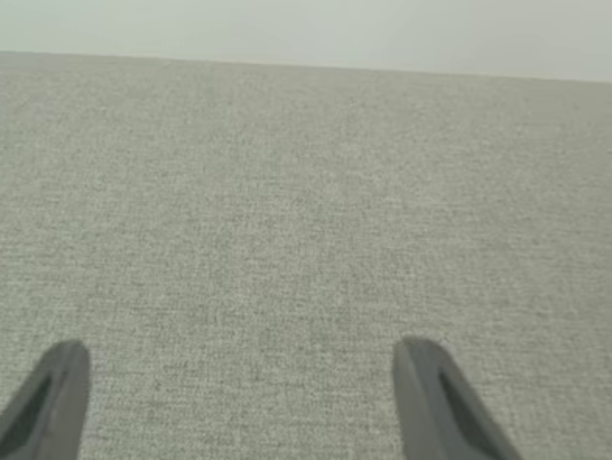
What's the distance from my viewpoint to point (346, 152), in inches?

Around 13.4in.

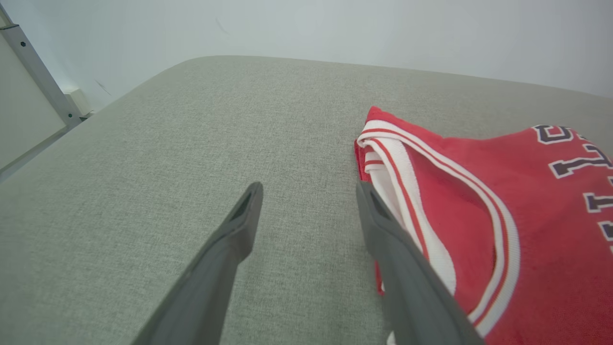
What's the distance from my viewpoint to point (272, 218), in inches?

Around 6.8in.

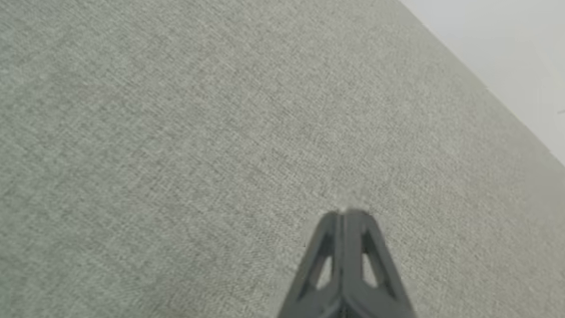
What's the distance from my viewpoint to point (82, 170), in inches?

Around 6.1in.

